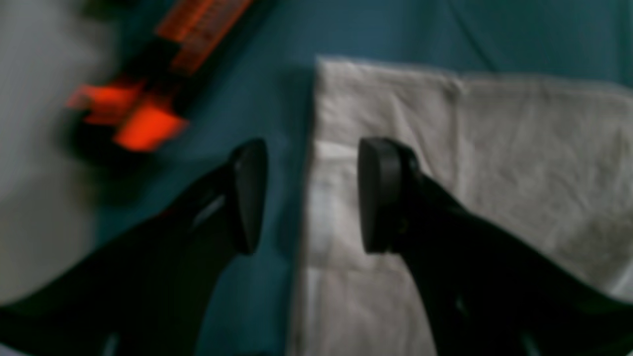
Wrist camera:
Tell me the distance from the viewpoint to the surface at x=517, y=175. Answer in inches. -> roughly 5.9 in
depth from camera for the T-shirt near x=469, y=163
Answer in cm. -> roughly 15.0 cm
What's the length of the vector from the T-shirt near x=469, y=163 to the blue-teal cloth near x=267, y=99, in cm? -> roughly 11.7 cm
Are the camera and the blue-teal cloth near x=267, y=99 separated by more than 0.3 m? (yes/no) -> no
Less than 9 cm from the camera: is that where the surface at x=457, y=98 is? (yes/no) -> no
